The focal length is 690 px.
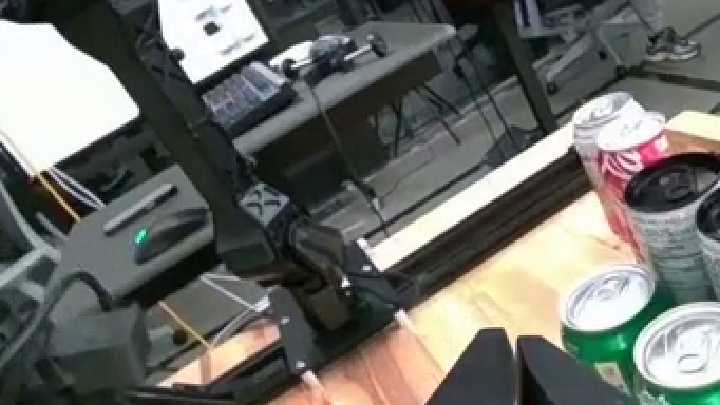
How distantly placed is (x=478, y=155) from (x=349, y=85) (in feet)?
7.228

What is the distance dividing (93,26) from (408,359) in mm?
381

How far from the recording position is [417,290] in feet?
2.311

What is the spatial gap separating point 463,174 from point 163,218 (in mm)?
2058

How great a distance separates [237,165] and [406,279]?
212mm

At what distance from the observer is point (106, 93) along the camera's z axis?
10.225ft

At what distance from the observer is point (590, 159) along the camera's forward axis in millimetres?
565

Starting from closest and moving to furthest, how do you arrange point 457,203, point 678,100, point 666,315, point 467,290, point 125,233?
point 666,315 < point 467,290 < point 457,203 < point 125,233 < point 678,100

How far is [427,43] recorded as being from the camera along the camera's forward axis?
1079 millimetres

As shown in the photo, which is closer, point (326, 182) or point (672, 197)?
point (672, 197)

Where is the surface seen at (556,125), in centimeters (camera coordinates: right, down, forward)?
(84.7, -33.2, 286.3)

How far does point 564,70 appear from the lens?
11.488 feet

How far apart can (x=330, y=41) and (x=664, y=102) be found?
6.313 feet

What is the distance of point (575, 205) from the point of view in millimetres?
702

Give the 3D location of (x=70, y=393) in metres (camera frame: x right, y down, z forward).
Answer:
(-0.181, 0.122, 0.458)

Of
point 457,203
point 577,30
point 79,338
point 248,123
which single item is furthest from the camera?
point 577,30

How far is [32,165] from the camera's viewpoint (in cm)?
309.6

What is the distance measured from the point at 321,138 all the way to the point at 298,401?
505 mm

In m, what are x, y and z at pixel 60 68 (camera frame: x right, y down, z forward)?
(-1.210, -0.545, 3.039)

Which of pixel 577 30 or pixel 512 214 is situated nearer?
pixel 512 214

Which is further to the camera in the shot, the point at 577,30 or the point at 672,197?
the point at 577,30

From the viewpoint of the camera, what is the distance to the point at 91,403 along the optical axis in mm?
501

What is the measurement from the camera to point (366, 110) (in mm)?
1078
